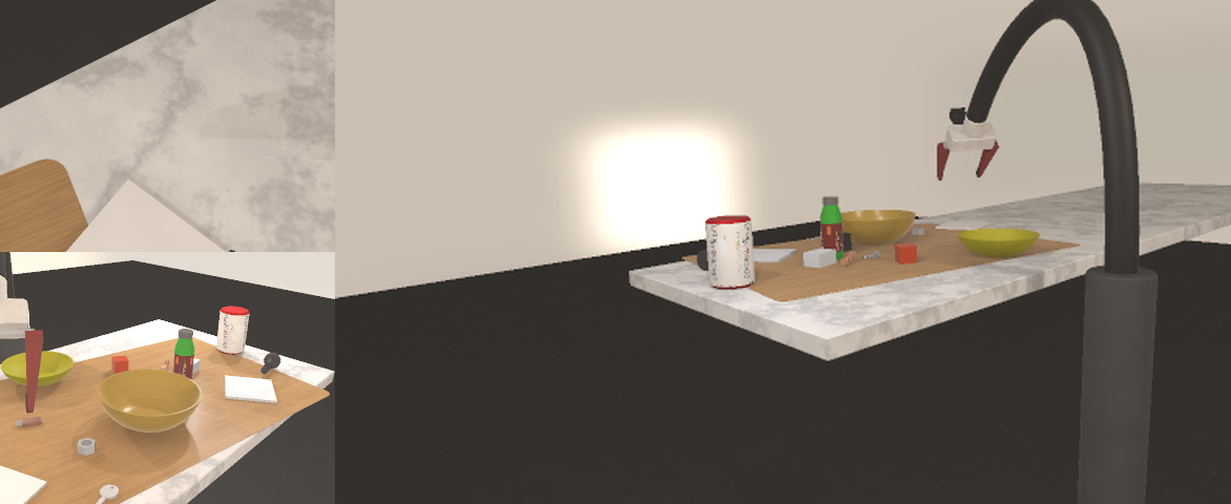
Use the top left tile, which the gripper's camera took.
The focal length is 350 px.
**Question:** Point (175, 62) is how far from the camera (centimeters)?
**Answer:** 31.9 cm

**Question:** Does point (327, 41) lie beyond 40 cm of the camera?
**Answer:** no

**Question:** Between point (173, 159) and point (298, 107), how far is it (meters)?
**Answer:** 0.116 m

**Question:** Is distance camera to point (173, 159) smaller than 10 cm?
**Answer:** no

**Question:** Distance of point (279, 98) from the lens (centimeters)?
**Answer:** 30.8 cm

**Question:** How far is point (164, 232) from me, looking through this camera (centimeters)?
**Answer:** 23.8 cm

